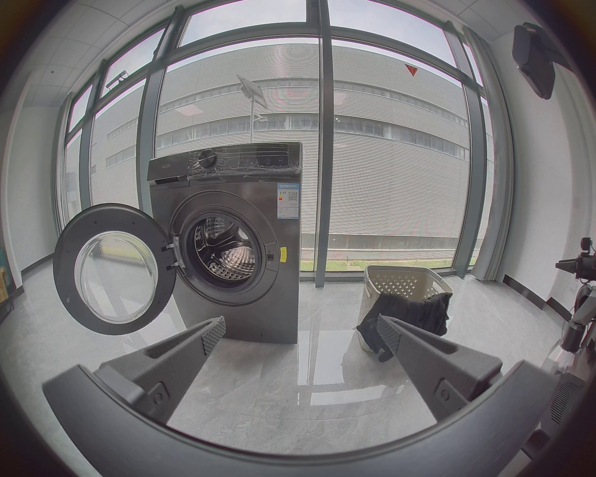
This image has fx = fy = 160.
Quick one: depth of point column 302, row 377, in millimetres? A rough figure will do. Just the number.
530
Point column 264, row 240 — depth, in millimetres? A rough figure will do. Just the number.
532
How far into the scene is point column 246, row 215, counting from the camera, in millimetres? A rough figure will do. Just the number.
506
What is the distance between the camera and point column 262, row 206, in millimetres? A rough figure will do. Just the number.
490
Find the real distance, not the image one, between point column 262, row 206 and point column 247, row 213. (in millimetres) A rough figure will do. Just the number.
57
How far off is point column 341, row 233 from whoever took this picture, in millimetres? A rough figure will do. Just the number.
1203
